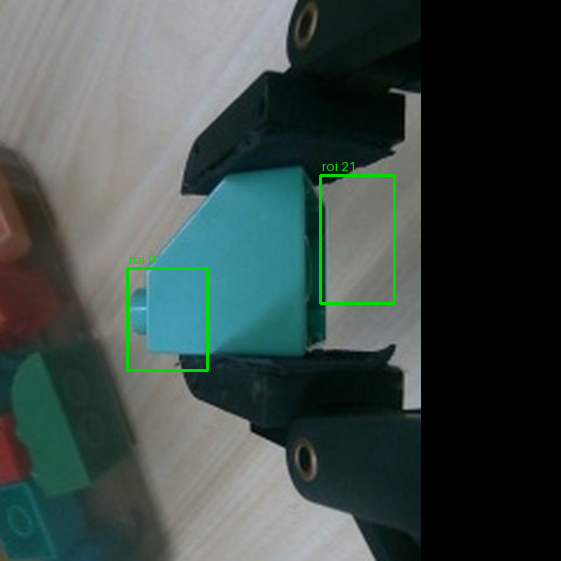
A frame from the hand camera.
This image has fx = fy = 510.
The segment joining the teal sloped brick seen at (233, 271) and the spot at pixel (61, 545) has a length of 0.105 m.
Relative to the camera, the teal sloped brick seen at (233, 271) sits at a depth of 0.092 m.
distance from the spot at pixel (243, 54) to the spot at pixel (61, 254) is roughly 0.097 m
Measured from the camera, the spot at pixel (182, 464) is 0.186 m away.
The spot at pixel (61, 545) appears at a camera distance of 0.141 m.
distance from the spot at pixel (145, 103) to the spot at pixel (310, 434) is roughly 0.144 m
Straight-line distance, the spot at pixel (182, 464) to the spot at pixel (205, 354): 0.108 m.
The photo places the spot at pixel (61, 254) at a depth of 0.197 m.
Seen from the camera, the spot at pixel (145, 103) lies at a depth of 0.181 m.
